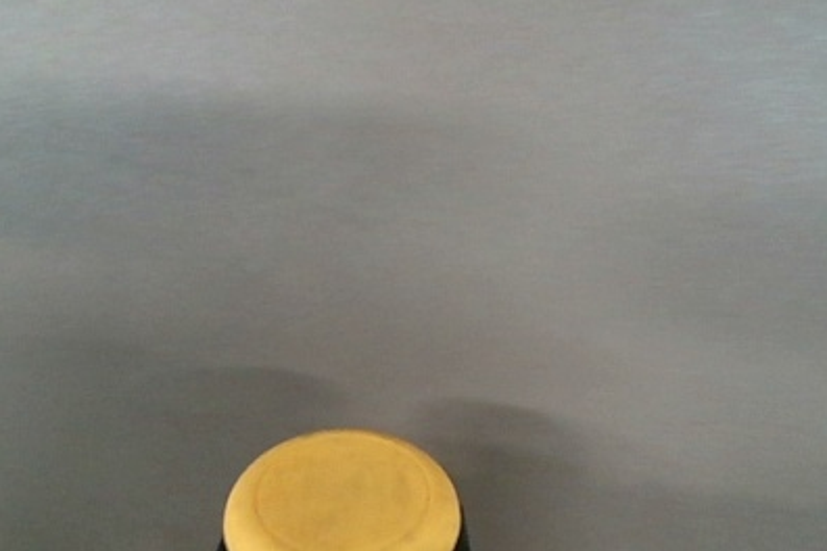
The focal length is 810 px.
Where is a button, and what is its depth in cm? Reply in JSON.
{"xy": [341, 526], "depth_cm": 12.7}
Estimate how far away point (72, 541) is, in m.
0.196
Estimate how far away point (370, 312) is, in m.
0.173
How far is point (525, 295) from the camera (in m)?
0.169
